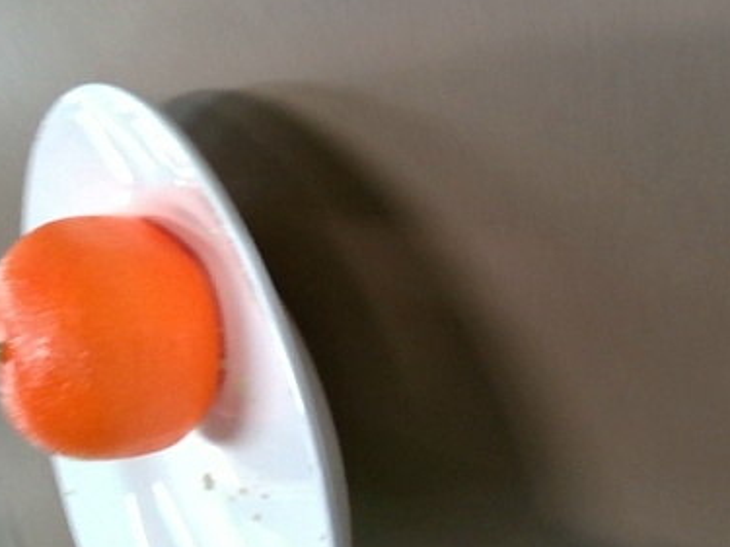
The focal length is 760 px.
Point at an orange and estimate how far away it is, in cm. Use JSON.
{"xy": [104, 306], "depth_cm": 19.3}
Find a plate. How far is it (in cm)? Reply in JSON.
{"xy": [193, 532], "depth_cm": 27.4}
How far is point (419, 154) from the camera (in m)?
0.154
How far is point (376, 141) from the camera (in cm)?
16.2
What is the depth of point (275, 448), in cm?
22.0
